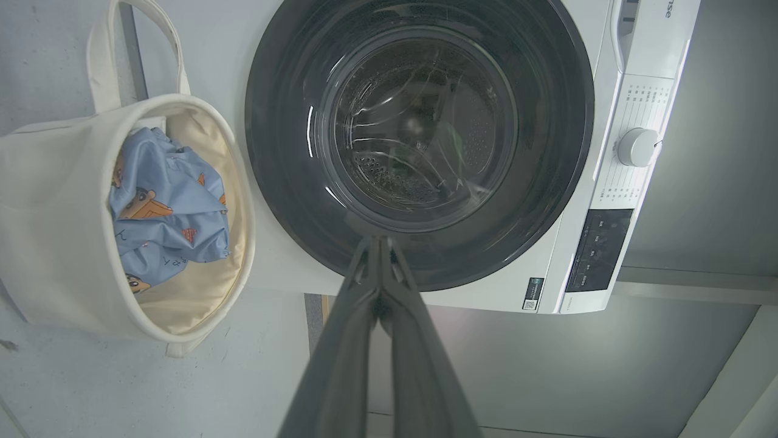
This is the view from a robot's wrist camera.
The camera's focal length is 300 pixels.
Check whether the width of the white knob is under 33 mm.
no

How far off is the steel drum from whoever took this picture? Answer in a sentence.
In camera coordinates, the steel drum has a depth of 499 mm.

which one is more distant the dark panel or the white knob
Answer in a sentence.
Measured from the camera, the farther of the dark panel and the white knob is the dark panel.

